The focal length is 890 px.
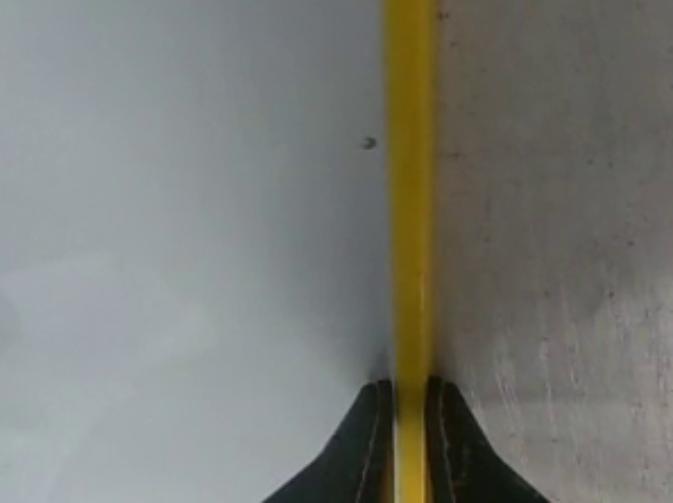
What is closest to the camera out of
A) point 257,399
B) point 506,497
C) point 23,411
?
point 506,497

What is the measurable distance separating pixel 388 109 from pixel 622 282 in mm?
41

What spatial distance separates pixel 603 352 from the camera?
0.132m

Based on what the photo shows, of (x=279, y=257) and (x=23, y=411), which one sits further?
(x=23, y=411)

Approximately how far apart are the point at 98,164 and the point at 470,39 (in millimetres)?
66

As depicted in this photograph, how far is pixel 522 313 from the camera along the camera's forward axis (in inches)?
5.25

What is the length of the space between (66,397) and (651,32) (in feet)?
0.460

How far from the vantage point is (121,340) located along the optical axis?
0.171 m

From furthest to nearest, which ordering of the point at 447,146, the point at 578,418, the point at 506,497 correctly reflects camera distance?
the point at 578,418 > the point at 447,146 > the point at 506,497

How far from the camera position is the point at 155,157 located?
0.462 feet

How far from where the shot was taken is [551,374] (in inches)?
5.44

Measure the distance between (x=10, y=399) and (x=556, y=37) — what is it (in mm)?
146

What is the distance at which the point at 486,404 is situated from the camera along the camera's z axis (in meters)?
0.147

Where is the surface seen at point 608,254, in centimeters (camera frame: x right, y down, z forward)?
(3.8, 0.0, 12.1)

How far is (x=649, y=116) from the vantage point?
107 mm

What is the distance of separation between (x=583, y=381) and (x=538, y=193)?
0.035 m

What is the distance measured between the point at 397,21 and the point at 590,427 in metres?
0.073

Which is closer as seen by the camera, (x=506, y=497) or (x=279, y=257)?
(x=506, y=497)

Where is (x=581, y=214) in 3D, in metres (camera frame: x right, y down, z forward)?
(0.034, -0.005, 0.119)

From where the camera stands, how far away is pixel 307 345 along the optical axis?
0.506 feet

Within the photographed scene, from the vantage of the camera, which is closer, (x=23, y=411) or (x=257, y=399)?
(x=257, y=399)

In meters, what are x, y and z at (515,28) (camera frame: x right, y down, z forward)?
(0.022, -0.027, 0.107)

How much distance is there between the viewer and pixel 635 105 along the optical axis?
10.7cm
